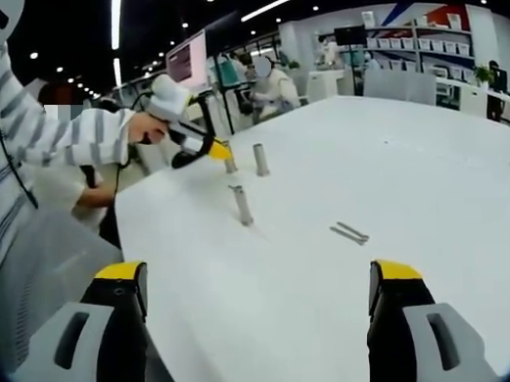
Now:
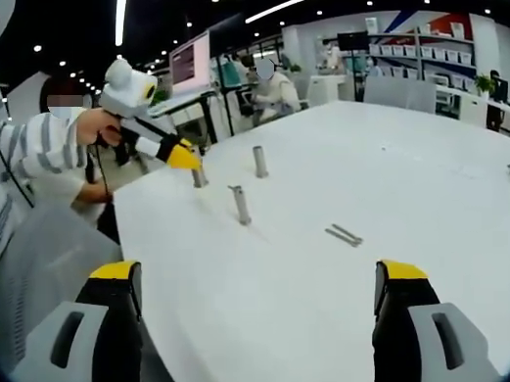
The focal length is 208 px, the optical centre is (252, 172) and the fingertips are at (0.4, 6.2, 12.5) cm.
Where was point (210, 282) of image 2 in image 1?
[213, 285]
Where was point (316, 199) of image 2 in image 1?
[319, 196]
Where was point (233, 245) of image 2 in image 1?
[235, 245]
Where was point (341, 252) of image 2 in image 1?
[345, 251]
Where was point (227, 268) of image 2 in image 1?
[230, 270]
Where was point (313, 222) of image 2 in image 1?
[316, 220]
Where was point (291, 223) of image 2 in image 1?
[293, 222]
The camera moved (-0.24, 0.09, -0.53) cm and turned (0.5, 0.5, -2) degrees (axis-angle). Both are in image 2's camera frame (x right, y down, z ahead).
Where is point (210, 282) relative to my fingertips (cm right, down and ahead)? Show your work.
Same point in image 1: (213, 285)
Lens distortion: too large to triangulate
Depth ≈ 22.3 cm
Right of the camera ≈ -5.0 cm
Down from the camera ≈ 13.3 cm
Offset = (right, down, depth) − fingertips = (-5.0, 13.3, 22.3) − (0.4, 6.2, 12.5) = (-5.4, 7.1, 9.8) cm
Between the fingers? no
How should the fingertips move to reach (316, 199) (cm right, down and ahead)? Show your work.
Same point in image 1: (319, 196)
Lens distortion: small
Corrected for the turn = (319, 196) rotated by (-0.5, -0.5, 2) degrees = (316, 200)
Shift in y = 200 − 199 = 1 px, too small to triangulate
Depth ≈ 33.6 cm
Right of the camera ≈ 10.8 cm
Down from the camera ≈ 4.5 cm
Offset = (right, down, depth) − fingertips = (10.8, 4.5, 33.6) − (0.4, 6.2, 12.5) = (10.4, -1.7, 21.1) cm
Between the fingers? no
